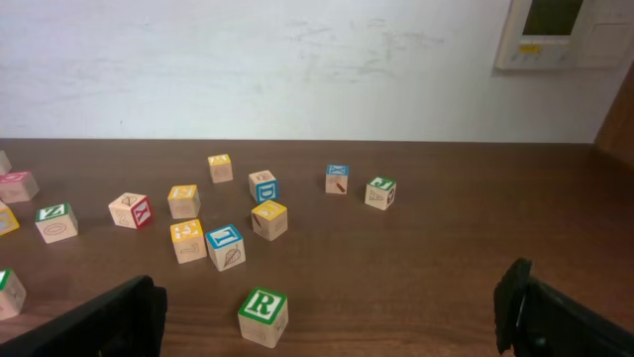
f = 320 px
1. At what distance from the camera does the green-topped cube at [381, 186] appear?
about 42.1cm
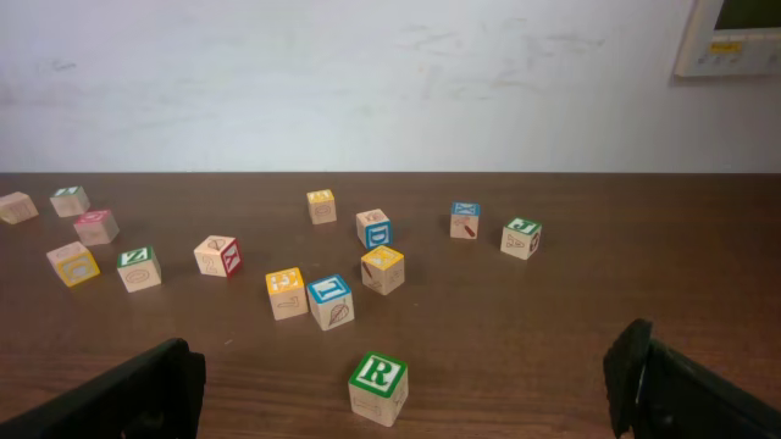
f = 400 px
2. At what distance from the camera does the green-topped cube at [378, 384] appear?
about 25.2cm
